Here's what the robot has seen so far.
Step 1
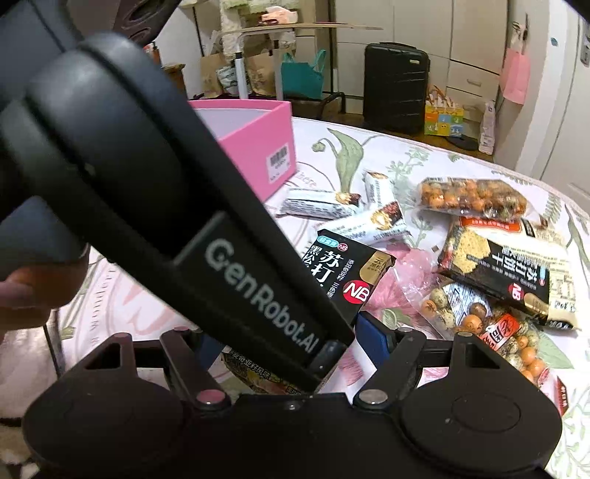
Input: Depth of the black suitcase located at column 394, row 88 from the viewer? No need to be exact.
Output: 125 cm.
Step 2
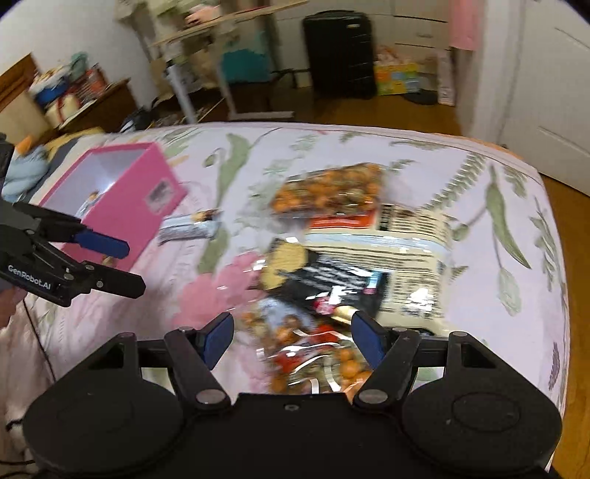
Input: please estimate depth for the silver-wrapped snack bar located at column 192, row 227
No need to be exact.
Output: 35 cm.
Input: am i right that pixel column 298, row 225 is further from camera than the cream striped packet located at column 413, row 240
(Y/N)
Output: Y.
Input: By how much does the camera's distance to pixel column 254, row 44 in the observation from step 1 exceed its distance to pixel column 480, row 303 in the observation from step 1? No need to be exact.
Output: 106 cm.
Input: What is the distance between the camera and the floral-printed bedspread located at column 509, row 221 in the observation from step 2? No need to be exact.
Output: 26 cm.
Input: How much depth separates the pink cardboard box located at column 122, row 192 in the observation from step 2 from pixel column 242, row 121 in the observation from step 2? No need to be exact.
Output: 111 cm.
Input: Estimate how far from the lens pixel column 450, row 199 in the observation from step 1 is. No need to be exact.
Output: 27 cm.
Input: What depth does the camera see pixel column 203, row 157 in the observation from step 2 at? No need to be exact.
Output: 48 cm.
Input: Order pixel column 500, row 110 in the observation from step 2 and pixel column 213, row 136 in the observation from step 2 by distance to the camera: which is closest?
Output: Pixel column 213, row 136 in the observation from step 2.
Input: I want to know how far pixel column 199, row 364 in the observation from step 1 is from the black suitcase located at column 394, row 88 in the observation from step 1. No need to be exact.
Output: 165 cm.
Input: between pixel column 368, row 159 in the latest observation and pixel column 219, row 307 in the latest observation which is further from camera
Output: Pixel column 368, row 159 in the latest observation.
